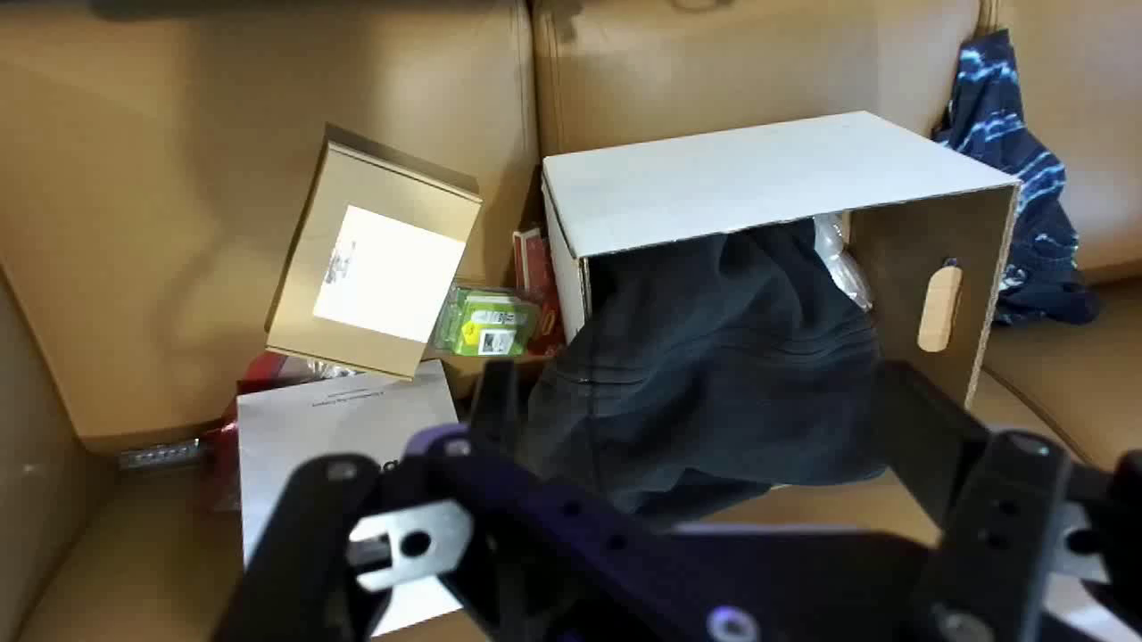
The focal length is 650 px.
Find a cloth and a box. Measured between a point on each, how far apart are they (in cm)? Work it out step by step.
Cloth: pixel (699, 399), depth: about 62.3 cm
Box: pixel (386, 219), depth: about 68.9 cm
Difference across the image: about 36.6 cm
Depth difference = 68.9 - 62.3 = 6.6 cm
Distance = sqrt(difference across the image^2 + depth difference^2) = sqrt(36.6^2 + 6.6^2) = 37.2 cm
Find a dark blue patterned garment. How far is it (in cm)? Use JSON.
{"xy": [1045, 292], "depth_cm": 100.9}
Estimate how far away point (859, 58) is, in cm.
80.6
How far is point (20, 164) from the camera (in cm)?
64.7
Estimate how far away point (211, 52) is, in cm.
64.9
